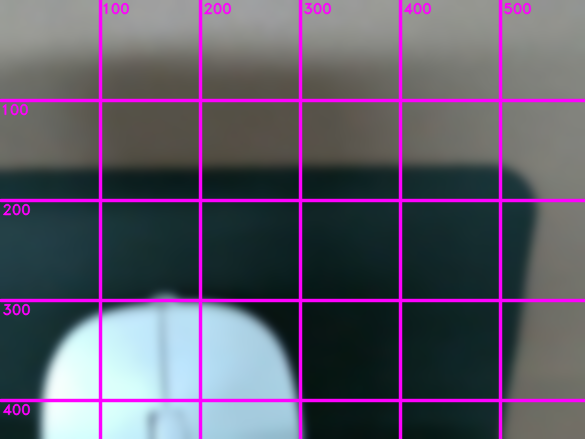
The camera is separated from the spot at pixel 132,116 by 0.130 m.
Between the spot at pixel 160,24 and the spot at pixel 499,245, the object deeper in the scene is the spot at pixel 499,245.
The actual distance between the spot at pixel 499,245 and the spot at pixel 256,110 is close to 0.063 m.
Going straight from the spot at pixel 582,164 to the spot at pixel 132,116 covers 0.098 m.
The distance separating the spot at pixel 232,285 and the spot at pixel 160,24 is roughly 0.059 m.
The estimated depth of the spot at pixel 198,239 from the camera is 0.138 m.
